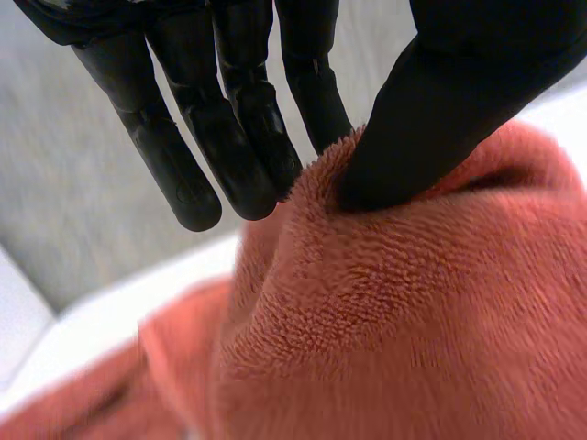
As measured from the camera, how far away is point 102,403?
9.65 inches

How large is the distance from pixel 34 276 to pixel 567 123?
77.2 cm

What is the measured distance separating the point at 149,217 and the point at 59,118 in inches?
6.63

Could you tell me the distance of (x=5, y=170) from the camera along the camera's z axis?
1.517ft

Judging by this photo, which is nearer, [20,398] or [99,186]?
[20,398]

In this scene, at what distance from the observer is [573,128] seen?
1.505 ft

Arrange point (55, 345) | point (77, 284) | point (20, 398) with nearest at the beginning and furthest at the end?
point (20, 398)
point (55, 345)
point (77, 284)

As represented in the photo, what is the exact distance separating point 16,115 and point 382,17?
0.50 m

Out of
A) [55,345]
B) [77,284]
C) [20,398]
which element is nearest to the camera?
[20,398]

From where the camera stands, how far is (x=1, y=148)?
45.3 centimetres

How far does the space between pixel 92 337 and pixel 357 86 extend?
480mm

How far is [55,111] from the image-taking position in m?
0.45

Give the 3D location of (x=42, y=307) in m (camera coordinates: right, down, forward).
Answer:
(-0.357, 0.120, 0.505)

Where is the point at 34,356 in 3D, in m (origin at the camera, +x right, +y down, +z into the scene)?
(-0.317, 0.163, 0.435)

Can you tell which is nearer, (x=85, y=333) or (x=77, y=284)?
(x=85, y=333)

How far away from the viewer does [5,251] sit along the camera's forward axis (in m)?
0.49

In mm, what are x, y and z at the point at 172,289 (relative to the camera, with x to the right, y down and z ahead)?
(-155, 85, 460)

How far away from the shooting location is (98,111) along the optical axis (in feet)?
1.52

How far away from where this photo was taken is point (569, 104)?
54.3cm

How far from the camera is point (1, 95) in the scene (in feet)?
1.43

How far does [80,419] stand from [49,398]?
2.4 cm

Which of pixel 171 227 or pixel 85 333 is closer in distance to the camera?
pixel 85 333

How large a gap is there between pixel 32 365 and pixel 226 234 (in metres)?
0.28
